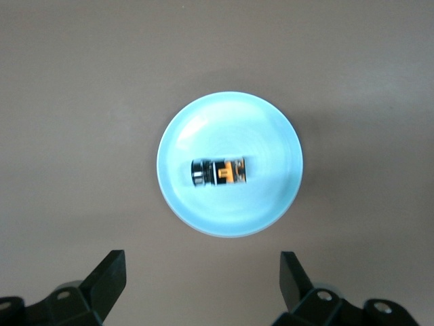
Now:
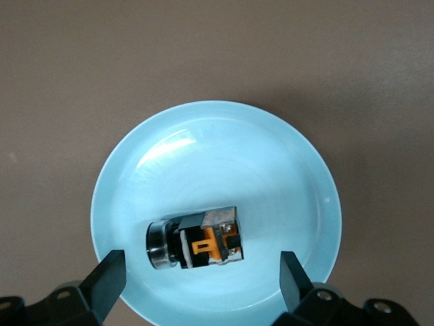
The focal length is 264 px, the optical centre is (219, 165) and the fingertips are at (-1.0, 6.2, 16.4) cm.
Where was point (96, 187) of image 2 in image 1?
[162, 139]
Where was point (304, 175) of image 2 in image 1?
[284, 141]
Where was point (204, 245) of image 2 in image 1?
[225, 172]
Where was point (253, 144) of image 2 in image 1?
[257, 120]
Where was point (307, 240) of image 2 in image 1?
[282, 178]
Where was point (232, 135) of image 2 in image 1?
[244, 113]
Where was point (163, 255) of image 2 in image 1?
[201, 177]
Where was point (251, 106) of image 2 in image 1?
[257, 97]
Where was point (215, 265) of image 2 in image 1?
[230, 185]
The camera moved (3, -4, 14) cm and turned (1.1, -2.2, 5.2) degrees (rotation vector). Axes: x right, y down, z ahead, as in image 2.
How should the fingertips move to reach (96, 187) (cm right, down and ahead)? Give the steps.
In image 1: (162, 139)
Lens distortion: small
Without the rotation = (162, 139) rotated by (-1.1, 2.2, -5.2) degrees = (171, 149)
Shift in x = 171 - 96 = 75 px
Pixels from centre = 171 - 219 = -48 px
Depth = (focal length * move right - pixels from centre * move ahead) / shift = (264 * 3 - (-48) * 14) / 75 = (792 - (-672)) / 75 = 1464 / 75 = 19.5 cm
Right of the camera = (x - centre x) * depth / focal length = (96 - 219) * 19.5 / 264 = -9.1 cm
Down from the camera = (y - centre y) * depth / focal length = (187 - 165) * 19.5 / 264 = 1.6 cm
Offset = (right, down, depth) - fingertips = (-9.1, 1.6, 19.5) - (-1.0, 6.2, 16.4) = (-8.1, -4.6, 3.1) cm
Would the fingertips close on that exact spot? no
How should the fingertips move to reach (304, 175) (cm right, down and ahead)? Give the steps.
In image 1: (284, 141)
Lens distortion: small
Without the rotation = (284, 141) rotated by (-1.1, 2.2, -5.2) degrees = (292, 140)
Shift in y = 140 - 175 = -35 px
Pixels from centre = 140 - 165 = -25 px
Depth = (focal length * move down - pixels from centre * move ahead) / shift = (264 * (-4) - (-25) * 14) / (-35) = (-1056 - (-350)) / (-35) = -706 / (-35) = 20.2 cm
Right of the camera = (x - centre x) * depth / focal length = (304 - 219) * 20.2 / 264 = 6.5 cm
Down from the camera = (y - centre y) * depth / focal length = (175 - 165) * 20.2 / 264 = 0.8 cm
Offset = (right, down, depth) - fingertips = (6.5, 0.8, 20.2) - (-1.0, 6.2, 16.4) = (7.5, -5.4, 3.8) cm
Would the fingertips close on that exact spot? no
